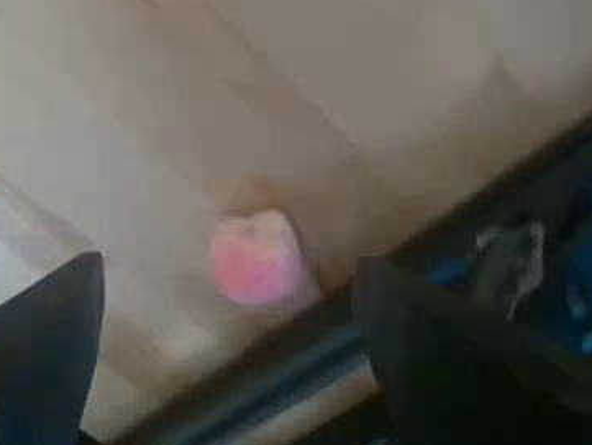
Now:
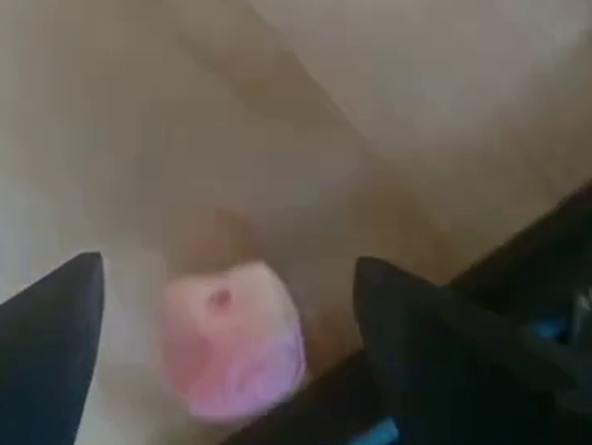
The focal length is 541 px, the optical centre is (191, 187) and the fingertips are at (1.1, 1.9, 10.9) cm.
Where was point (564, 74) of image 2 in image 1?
[482, 99]
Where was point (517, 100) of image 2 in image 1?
[448, 115]
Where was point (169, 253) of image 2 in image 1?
[217, 202]
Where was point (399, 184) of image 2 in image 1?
[371, 168]
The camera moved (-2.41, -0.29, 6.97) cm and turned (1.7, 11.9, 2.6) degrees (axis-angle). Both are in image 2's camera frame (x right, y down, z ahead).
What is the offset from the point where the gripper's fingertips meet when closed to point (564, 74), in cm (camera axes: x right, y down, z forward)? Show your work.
Match in image 1: (482, 99)
Lens distortion: small
Without the rotation = (482, 99) rotated by (-1.7, -11.9, -2.6) degrees = (346, 112)
Disparity in x = 346 − 564 = -218 px
Pixels from centre = 346 − 191 = 155 px
Depth = (focal length × move right − pixels from centre × move ahead) / disparity = (541 × (-2.41) − 155 × 6.97) / (-218) = (-1303.81 − 1080.35) / (-218) = -2384.16 / (-218) = 10.9 cm
Right of the camera = (x − centre x) × depth / focal length = (564 − 191) × 10.9 / 541 = 7.5 cm
Down from the camera = (y − centre y) × depth / focal length = (74 − 187) × 10.9 / 541 = -2.3 cm
From the fingertips = (right, down, depth) − fingertips = (7.5, -2.3, 10.9) − (1.1, 1.9, 10.9) = (6.4, -4.2, 0.0) cm
Between the fingers? no
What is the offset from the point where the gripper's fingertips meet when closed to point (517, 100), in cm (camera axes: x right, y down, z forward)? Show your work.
Match in image 1: (448, 115)
Lens distortion: small
Without the rotation = (448, 115) rotated by (-1.7, -11.9, -2.6) degrees = (318, 128)
Disparity in x = 318 − 517 = -199 px
Pixels from centre = 318 − 191 = 127 px
Depth = (focal length × move right − pixels from centre × move ahead) / disparity = (541 × (-2.41) − 127 × 6.97) / (-199) = (-1303.81 − 885.19) / (-199) = -2189 / (-199) = 11.0 cm
Right of the camera = (x − centre x) × depth / focal length = (517 − 191) × 11.0 / 541 = 6.6 cm
Down from the camera = (y − centre y) × depth / focal length = (100 − 187) × 11.0 / 541 = -1.8 cm
From the fingertips = (right, down, depth) − fingertips = (6.6, -1.8, 11.0) − (1.1, 1.9, 10.9) = (5.5, -3.7, 0.1) cm
Between the fingers? no
